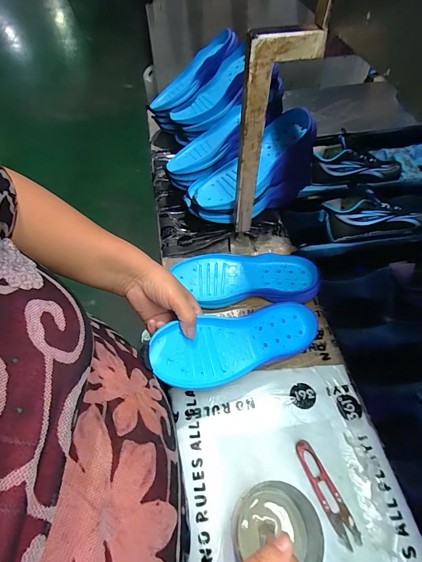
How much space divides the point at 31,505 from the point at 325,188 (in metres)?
0.77

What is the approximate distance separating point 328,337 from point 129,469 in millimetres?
333

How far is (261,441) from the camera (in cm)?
40.2

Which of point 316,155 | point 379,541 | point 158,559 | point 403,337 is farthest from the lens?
point 316,155

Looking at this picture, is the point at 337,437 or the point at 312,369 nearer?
the point at 337,437

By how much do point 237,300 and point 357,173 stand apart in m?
0.49

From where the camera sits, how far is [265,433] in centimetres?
40.7

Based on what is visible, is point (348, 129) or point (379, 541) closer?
point (379, 541)

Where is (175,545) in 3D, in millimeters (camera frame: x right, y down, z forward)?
(-29, 212, 268)

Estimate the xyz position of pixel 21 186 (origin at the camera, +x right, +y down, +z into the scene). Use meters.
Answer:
(-0.230, -0.116, 0.377)

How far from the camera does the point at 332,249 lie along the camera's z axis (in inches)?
24.60

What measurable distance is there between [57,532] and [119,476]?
0.05 metres

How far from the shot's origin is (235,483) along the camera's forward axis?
14.85 inches

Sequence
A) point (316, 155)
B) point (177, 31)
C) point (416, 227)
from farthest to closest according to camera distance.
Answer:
point (177, 31)
point (316, 155)
point (416, 227)

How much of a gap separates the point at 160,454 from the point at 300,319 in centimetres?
26.0

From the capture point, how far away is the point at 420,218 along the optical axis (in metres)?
0.63

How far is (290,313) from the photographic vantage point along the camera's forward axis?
1.494 feet

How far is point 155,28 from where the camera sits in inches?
51.30

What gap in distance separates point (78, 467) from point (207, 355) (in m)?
0.20

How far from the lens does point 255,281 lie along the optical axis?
0.51m

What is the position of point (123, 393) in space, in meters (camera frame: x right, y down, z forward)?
(-0.078, 0.100, 0.292)

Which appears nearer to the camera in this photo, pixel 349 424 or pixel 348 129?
pixel 349 424

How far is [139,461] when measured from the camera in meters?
0.26
